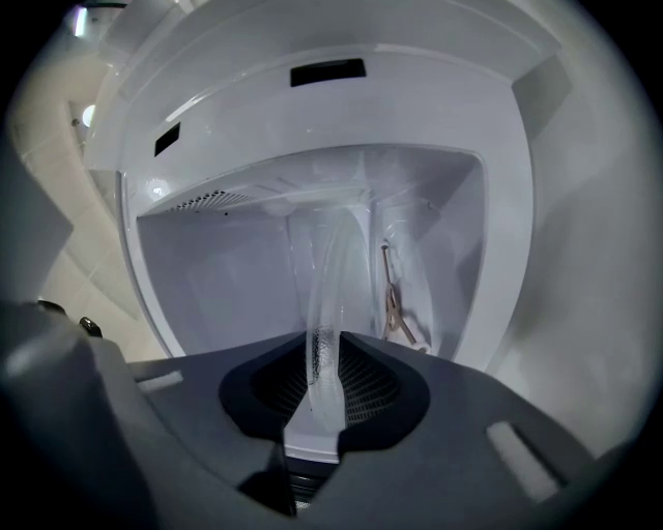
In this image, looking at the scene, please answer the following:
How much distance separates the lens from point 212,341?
0.366ft

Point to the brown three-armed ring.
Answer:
[396, 306]

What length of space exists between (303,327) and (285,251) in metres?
0.186

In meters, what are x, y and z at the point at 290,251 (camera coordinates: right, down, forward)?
(-0.089, -0.024, 0.318)

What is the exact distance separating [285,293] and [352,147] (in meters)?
0.301

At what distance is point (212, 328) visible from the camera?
11.5cm

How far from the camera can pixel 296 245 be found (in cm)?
32.1

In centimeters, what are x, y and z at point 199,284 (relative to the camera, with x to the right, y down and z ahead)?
(-11.0, 1.8, 10.5)

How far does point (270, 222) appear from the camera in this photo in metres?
0.255

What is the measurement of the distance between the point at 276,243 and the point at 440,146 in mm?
276

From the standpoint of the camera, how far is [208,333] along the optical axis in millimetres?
108

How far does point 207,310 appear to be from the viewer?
0.367 feet

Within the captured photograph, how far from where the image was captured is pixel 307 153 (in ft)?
0.132

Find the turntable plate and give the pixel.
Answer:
[326,280]

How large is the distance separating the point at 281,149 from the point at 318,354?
0.115 m

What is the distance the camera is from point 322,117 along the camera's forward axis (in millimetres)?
36
